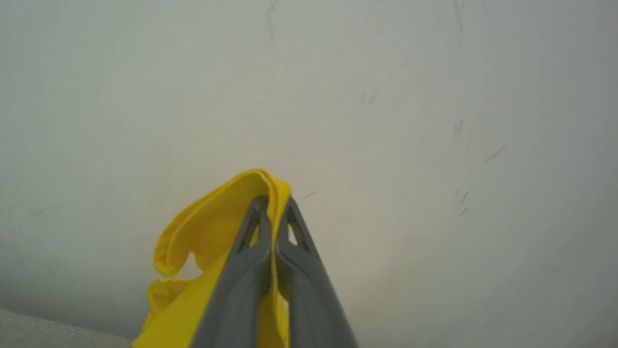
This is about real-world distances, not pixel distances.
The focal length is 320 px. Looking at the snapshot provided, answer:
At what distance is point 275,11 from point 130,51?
107 millimetres

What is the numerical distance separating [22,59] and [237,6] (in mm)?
143

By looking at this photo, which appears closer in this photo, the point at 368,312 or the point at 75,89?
the point at 75,89

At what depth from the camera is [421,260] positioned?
1.275 ft

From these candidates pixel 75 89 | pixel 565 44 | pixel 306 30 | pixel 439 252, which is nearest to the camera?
pixel 75 89

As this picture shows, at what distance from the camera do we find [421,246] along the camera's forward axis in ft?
1.248

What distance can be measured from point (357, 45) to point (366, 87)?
0.125ft

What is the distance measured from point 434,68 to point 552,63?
13.3cm

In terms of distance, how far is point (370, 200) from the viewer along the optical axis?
32.8cm

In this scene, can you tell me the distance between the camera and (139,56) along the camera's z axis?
0.197m

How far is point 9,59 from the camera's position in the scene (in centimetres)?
17.8

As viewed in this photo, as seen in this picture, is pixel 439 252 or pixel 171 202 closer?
pixel 171 202

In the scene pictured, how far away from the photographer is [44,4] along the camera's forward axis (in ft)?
0.559

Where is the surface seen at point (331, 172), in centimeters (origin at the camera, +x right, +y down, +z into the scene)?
(2.0, -0.1, 29.5)

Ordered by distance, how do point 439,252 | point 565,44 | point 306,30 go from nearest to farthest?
point 306,30, point 565,44, point 439,252

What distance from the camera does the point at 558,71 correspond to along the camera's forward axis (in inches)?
13.09

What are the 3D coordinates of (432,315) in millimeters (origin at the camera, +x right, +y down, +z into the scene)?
(161, 186, 437)

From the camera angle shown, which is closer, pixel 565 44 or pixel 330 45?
pixel 330 45

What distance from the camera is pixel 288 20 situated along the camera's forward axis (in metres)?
0.238

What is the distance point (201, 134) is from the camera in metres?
0.232

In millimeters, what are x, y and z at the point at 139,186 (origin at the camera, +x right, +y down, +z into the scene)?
(-133, 10, 241)

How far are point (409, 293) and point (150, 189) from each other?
32.3 cm

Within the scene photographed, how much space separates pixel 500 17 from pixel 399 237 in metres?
0.236
